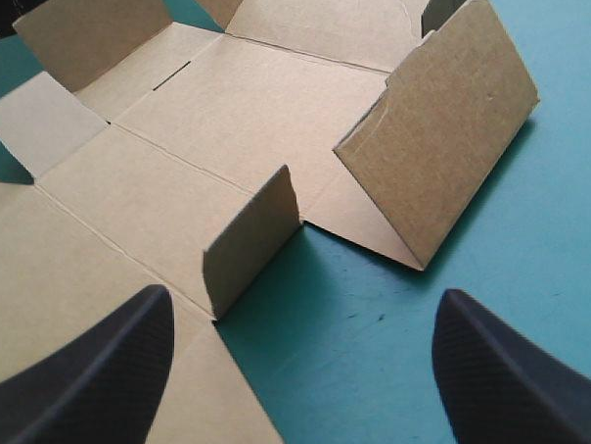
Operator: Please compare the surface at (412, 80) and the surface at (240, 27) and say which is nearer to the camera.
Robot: the surface at (412, 80)
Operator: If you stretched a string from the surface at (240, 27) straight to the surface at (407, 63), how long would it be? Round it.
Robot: That's roughly 0.33m.
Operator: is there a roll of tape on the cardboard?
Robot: No, there's no roll of tape on it.
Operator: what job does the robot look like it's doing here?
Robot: Probably folding a cardboard box.
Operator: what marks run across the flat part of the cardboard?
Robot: Straight crease lines run across it, dividing it into panels.
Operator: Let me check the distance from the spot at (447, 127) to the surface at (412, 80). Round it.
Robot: 0.04m or so.
